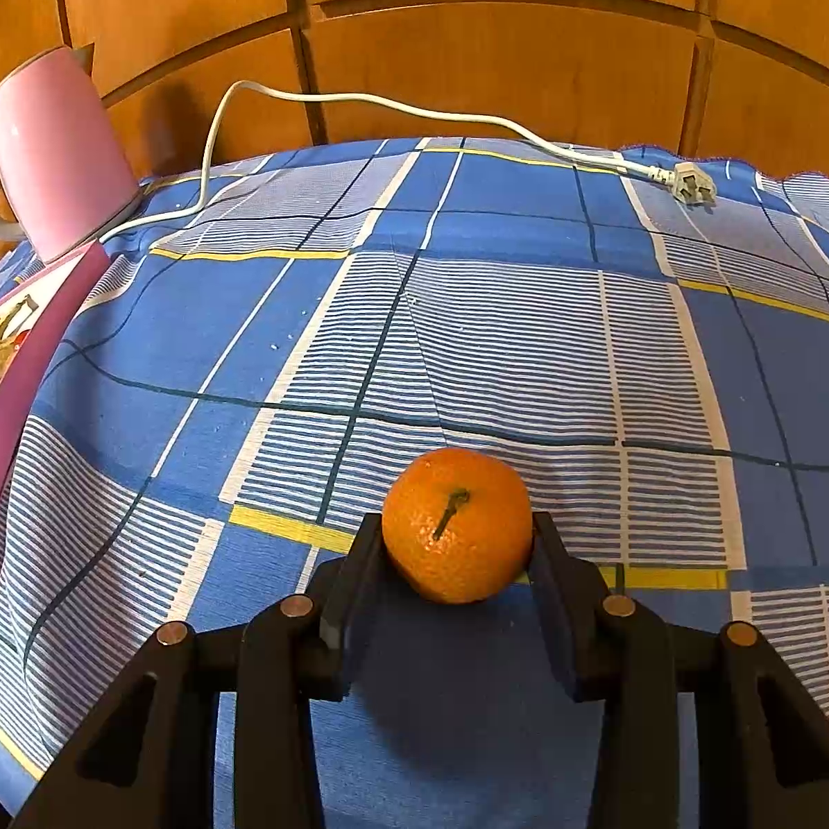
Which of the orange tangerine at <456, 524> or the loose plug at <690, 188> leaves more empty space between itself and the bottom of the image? The loose plug
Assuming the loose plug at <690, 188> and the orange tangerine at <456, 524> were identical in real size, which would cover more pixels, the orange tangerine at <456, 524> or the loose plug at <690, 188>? The orange tangerine
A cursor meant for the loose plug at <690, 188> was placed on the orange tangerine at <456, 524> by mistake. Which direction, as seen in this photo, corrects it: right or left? Right
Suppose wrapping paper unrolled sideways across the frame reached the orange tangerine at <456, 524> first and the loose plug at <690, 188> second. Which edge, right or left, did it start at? Left
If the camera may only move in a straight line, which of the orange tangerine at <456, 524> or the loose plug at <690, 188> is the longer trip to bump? The loose plug
